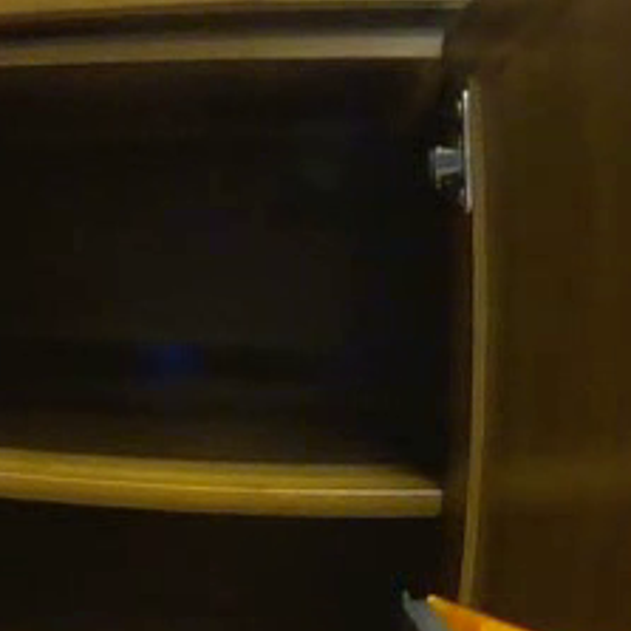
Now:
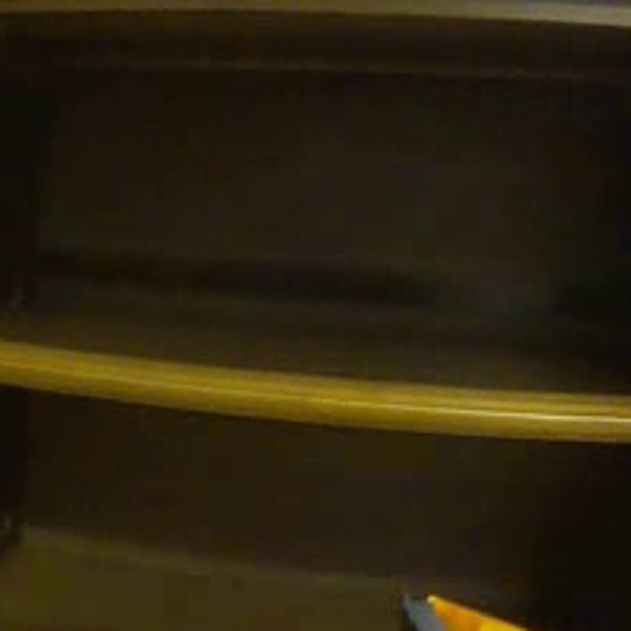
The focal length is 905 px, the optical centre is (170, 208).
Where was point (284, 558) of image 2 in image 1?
out of view
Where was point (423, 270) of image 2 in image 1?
[187, 335]
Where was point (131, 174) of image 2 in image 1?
out of view
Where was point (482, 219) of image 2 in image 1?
[247, 279]
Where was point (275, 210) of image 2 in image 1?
[36, 280]
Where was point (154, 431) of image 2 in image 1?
out of view
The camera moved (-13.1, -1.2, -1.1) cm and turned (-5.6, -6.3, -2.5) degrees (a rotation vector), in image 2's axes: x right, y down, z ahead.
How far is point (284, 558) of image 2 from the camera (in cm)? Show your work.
Same point in image 1: out of view, so can't triangulate
Estimated depth ≈ 81.3 cm
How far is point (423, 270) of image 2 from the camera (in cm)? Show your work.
Same point in image 1: (187, 335)
Lens distortion: too large to triangulate
Estimated depth ≈ 79.7 cm
